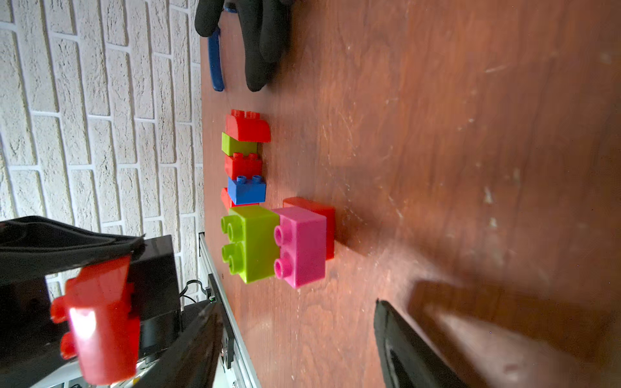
### Tell me which is farther from the gripper's fingertips, the lime green brick at column 252, row 242 or the blue brick at column 247, row 191.
the blue brick

### If the fingertips moved straight toward the pink brick at column 302, row 245 and could travel 0.04m, would they reach it?
yes

